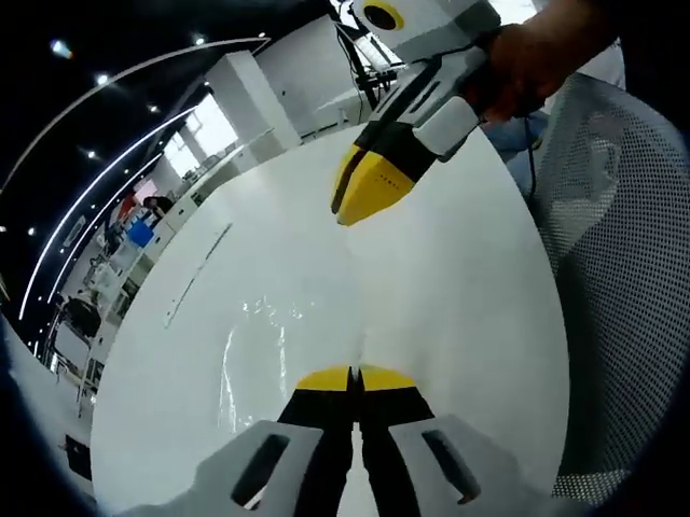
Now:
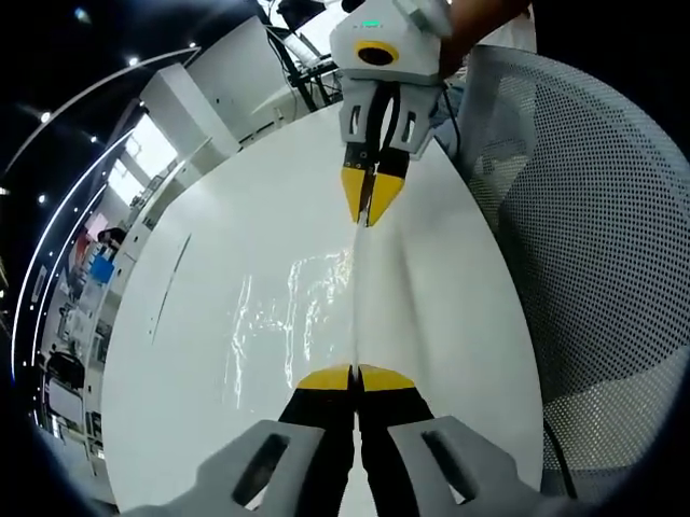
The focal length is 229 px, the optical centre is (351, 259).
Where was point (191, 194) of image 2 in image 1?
[244, 179]
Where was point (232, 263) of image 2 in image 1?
[266, 264]
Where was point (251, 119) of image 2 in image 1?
[315, 116]
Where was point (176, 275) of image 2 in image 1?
[207, 263]
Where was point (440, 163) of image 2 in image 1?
[513, 196]
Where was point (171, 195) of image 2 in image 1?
[225, 176]
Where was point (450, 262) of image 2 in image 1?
[511, 322]
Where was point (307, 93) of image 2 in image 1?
[374, 98]
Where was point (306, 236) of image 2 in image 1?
[353, 254]
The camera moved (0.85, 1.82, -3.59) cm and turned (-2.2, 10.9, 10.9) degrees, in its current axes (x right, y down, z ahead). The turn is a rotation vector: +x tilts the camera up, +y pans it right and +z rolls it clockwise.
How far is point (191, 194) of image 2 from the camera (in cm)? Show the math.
Match in image 1: (244, 179)
Lens distortion: too large to triangulate
Estimated depth ≈ 75.3 cm
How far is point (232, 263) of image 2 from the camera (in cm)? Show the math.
Match in image 1: (266, 264)
Lens distortion: too large to triangulate
Estimated depth ≈ 32.5 cm
